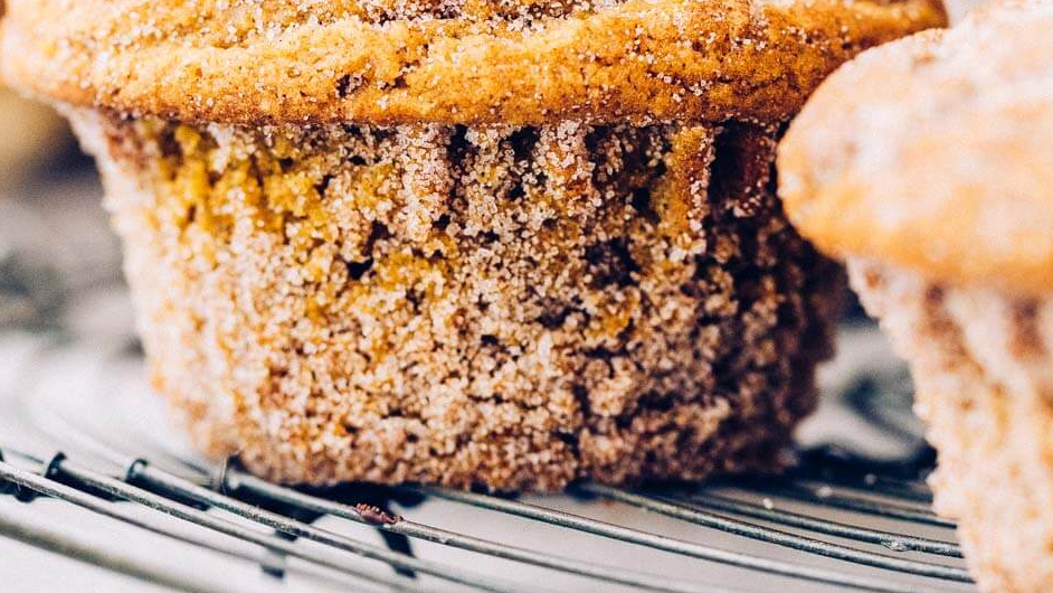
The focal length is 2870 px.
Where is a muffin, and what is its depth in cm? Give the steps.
Location: (456, 158)
Edges: (6, 77), (834, 279)
Span in pixels = √((834 − 6)² + (279 − 77)²) = 852 px
Physical span ≈ 7.2 cm
Depth = focal length × physical span / span in pixels = 2870 × 7.2 / 852 = 24.3 cm
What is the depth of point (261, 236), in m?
0.245
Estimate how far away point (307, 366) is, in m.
0.248
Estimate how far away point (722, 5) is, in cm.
23.5
